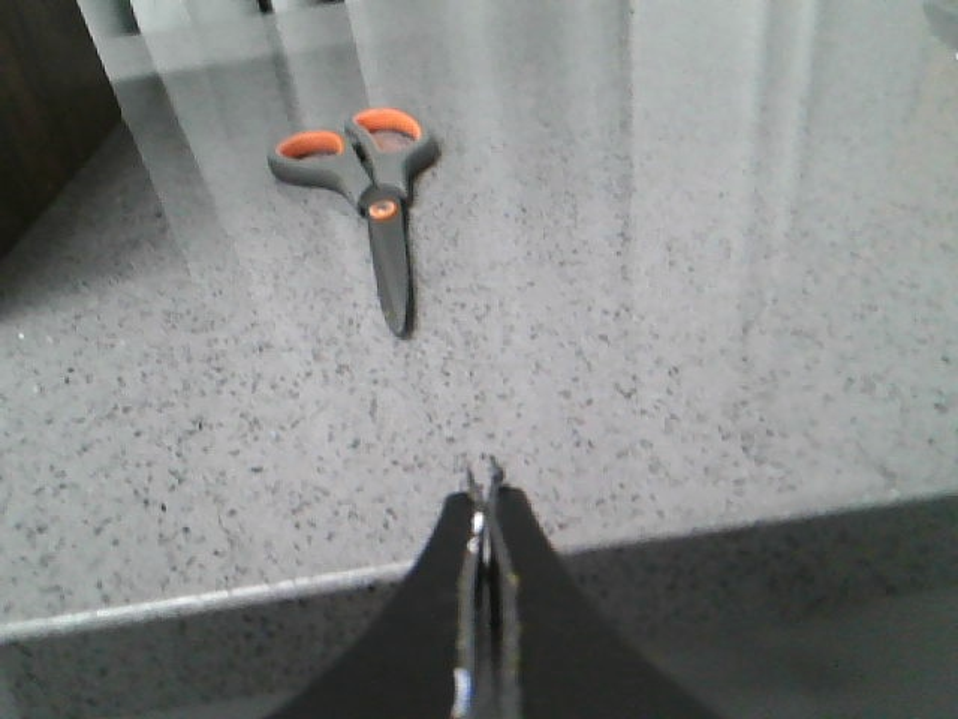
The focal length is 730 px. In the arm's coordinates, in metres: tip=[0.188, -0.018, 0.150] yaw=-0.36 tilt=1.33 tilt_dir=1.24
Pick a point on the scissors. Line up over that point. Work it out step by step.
Scissors: pixel (370, 164)
Going straight down, the gripper lands at: (518, 684)
Offset right in the picture ≈ -0.054 m
Offset up in the picture ≈ 0.250 m
Picture right, in the arm's axes = (cos(yaw), sin(yaw)) = (cos(-0.36), sin(-0.36)) = (0.936, -0.352)
Picture up, in the arm's axes = (-sin(yaw), cos(yaw)) = (0.352, 0.936)
Move = offset right × picture right + offset up × picture up = -0.054 × (0.936, -0.352) + 0.250 × (0.352, 0.936) = (0.037, 0.253) m
New position = tip + move = (0.188, -0.018) + (0.037, 0.253) = (0.225, 0.235) m
Distance to move = √(0.037² + 0.253²) = 0.256 m
Already lined up (within 0.02 m)? 0.256 ≥ 0.02, so no
